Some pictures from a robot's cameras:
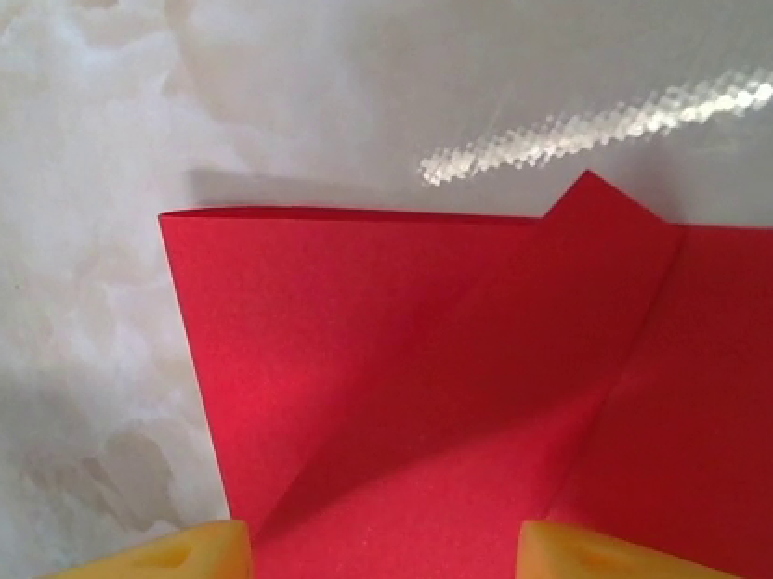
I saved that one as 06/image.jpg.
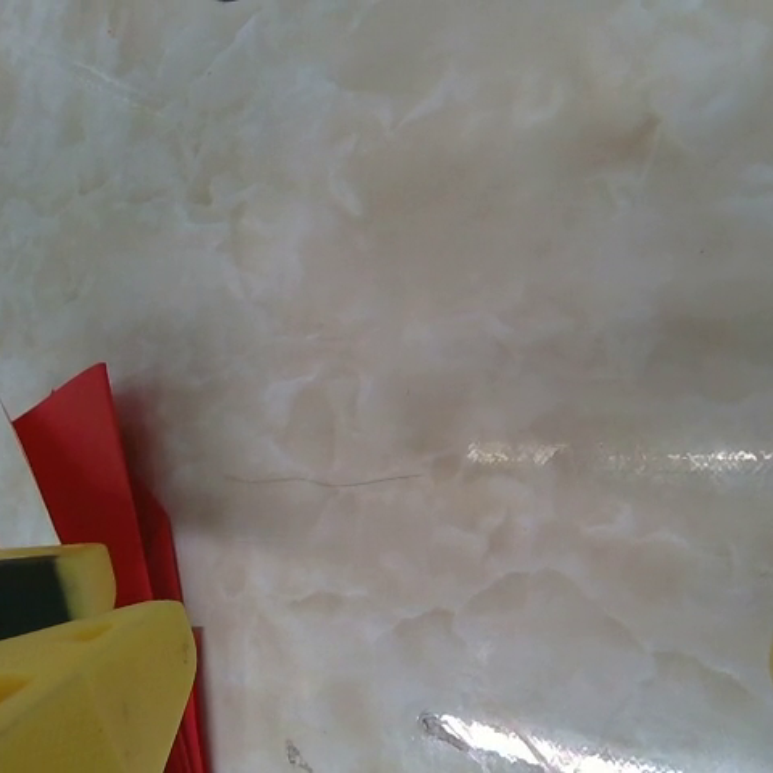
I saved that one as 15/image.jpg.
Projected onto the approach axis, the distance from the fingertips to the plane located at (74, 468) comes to 12 centimeters.
